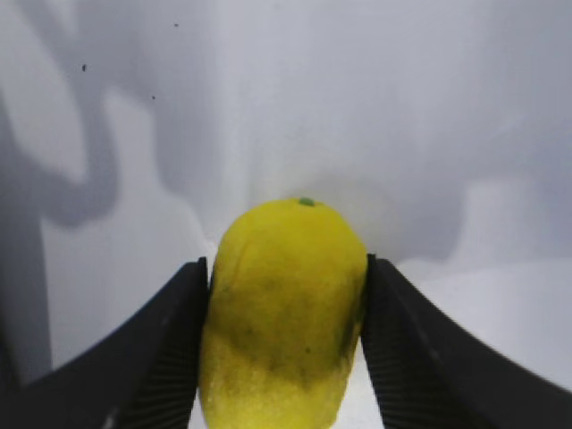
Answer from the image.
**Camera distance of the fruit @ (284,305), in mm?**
around 101 millimeters

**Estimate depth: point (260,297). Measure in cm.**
around 10.1 centimeters

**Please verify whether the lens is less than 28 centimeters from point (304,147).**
yes

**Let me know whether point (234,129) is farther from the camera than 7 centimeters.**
yes

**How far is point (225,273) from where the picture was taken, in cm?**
around 10.6 centimeters

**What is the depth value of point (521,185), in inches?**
around 5.0 inches

